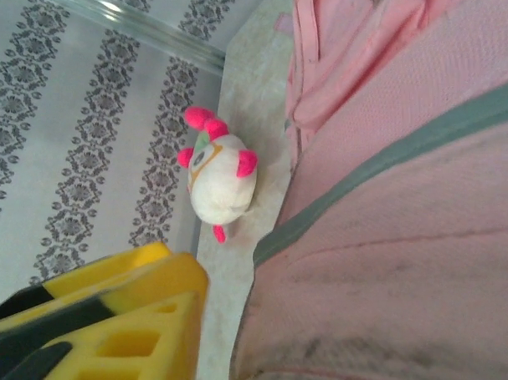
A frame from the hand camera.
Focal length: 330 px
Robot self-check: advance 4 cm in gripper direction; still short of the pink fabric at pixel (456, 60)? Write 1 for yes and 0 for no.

1

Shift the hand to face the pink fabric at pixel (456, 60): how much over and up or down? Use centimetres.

right: 7.8 / up: 6.1

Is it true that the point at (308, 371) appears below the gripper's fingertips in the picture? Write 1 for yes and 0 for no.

1

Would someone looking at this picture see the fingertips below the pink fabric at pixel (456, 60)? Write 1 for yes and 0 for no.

1

